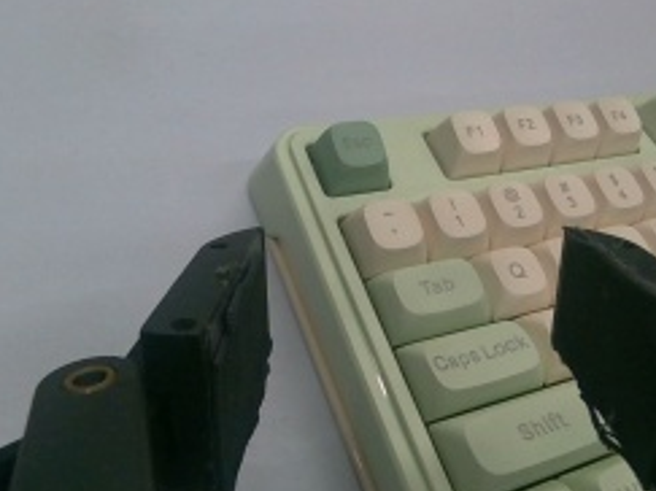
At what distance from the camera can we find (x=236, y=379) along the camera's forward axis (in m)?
0.08

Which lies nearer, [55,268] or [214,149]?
[55,268]

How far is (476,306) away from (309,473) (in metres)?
0.06

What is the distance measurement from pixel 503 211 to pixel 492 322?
0.03 meters

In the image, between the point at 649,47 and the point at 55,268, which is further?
the point at 649,47

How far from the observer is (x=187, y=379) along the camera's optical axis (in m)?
0.07

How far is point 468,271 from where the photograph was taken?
0.14 metres

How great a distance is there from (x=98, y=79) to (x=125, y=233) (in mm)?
75

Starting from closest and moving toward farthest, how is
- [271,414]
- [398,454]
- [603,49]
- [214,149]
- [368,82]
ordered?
[398,454], [271,414], [214,149], [368,82], [603,49]

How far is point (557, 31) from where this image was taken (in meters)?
0.30

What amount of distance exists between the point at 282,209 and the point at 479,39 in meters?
0.17

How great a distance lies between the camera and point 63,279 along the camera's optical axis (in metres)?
0.16

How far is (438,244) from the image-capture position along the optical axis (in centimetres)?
14.6

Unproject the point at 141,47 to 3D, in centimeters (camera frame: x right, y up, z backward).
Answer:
(-7.3, 7.7, -23.5)

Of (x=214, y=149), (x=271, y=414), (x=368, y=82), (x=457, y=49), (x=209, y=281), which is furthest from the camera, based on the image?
(x=457, y=49)

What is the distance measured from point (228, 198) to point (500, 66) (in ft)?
0.51

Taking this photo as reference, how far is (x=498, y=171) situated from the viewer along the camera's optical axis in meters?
0.17

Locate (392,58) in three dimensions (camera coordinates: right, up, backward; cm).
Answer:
(2.9, 8.2, -25.9)

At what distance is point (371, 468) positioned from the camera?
0.426ft

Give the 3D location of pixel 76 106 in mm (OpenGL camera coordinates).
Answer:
(-86, 48, -207)

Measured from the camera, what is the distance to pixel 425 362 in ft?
0.41

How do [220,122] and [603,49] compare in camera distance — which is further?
[603,49]

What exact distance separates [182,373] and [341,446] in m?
0.08
